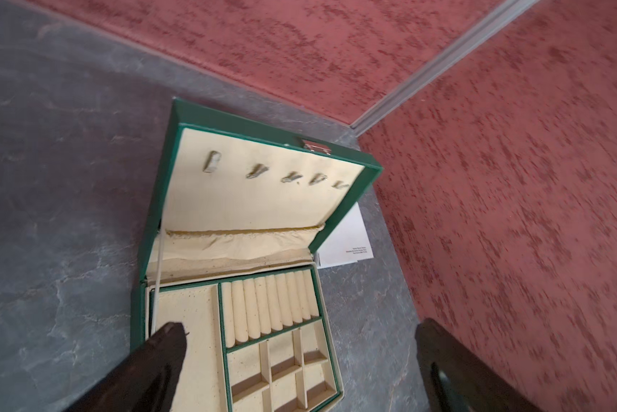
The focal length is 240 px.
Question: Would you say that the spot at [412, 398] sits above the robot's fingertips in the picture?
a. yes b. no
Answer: b.

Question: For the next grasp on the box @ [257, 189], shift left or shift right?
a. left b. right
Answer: a.

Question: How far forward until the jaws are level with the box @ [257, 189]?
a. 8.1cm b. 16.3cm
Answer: b.

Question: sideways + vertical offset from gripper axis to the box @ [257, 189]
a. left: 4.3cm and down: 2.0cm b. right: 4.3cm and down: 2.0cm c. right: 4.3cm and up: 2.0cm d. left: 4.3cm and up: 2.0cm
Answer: a.

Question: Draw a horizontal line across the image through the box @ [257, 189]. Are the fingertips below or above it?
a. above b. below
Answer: b.

